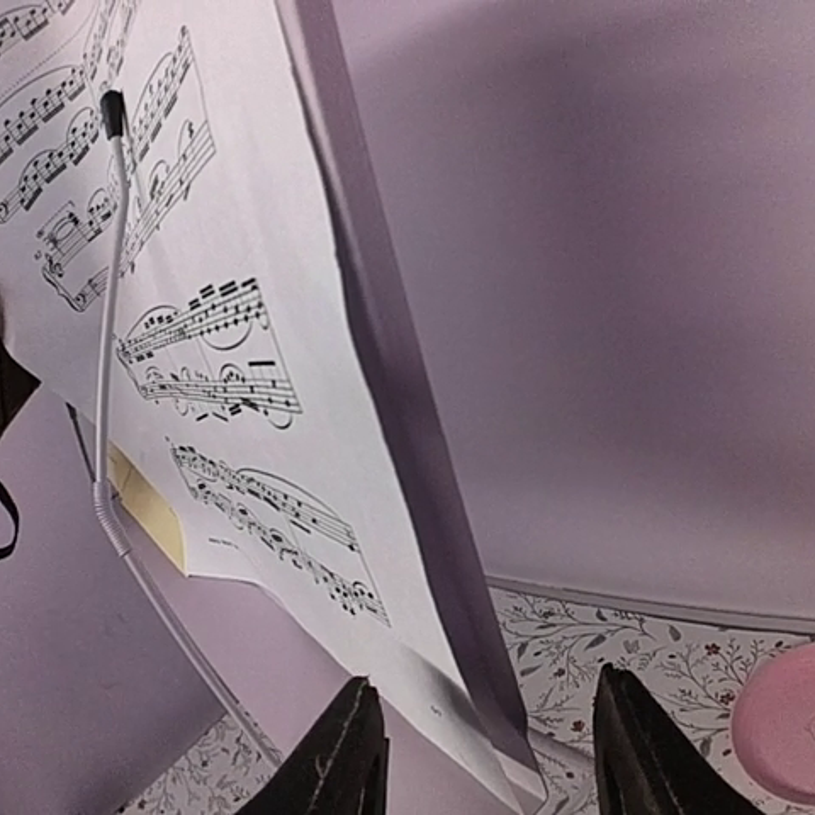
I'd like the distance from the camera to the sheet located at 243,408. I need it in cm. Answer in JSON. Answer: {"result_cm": 11.6}
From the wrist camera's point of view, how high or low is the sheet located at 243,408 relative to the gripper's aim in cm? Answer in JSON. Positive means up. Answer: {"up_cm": 3.7}
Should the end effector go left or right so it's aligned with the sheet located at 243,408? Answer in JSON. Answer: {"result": "left"}
